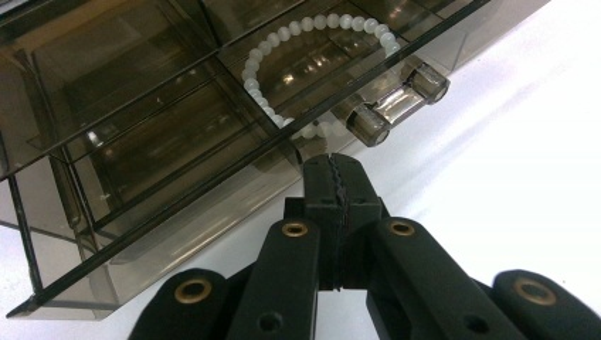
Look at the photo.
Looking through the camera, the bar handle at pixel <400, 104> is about 9.5 cm away.
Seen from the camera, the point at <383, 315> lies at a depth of 6.7 cm.
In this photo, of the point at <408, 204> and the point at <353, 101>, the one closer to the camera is the point at <353, 101>.
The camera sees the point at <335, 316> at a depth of 12.0 cm.
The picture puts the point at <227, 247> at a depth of 13.5 cm.
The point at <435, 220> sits 13.1 cm from the camera.
